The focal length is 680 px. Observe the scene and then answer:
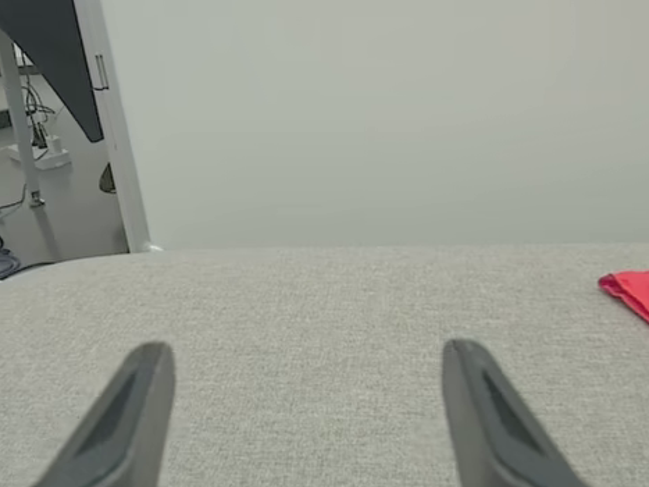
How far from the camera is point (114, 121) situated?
0.73m

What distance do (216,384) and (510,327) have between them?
0.512 ft

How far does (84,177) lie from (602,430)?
1.76 meters

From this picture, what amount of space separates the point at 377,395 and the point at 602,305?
145 mm

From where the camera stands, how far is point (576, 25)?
0.63 meters

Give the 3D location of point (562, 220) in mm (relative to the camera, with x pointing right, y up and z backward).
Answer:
(239, 22, -713)

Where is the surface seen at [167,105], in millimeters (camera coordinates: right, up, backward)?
(-163, 142, -712)

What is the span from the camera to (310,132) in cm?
70.6

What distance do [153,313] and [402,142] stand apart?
14.58 inches

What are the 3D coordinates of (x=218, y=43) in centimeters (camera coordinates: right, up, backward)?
(-10.3, 19.2, -67.7)

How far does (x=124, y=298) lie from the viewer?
43.5 centimetres

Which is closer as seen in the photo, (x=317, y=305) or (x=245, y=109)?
(x=317, y=305)

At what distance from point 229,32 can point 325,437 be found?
48.4cm

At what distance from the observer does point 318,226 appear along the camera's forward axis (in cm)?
75.1

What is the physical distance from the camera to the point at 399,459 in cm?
27.8

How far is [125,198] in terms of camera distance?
30.28 inches

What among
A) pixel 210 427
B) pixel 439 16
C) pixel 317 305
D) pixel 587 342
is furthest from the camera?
pixel 439 16

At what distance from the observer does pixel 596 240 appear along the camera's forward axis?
715 mm

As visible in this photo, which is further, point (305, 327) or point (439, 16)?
point (439, 16)

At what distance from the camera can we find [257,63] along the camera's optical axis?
681 millimetres

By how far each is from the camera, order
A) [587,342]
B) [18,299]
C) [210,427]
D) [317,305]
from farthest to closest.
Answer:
[18,299] > [317,305] > [587,342] > [210,427]

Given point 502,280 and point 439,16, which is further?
point 439,16

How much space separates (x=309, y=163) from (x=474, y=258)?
303mm
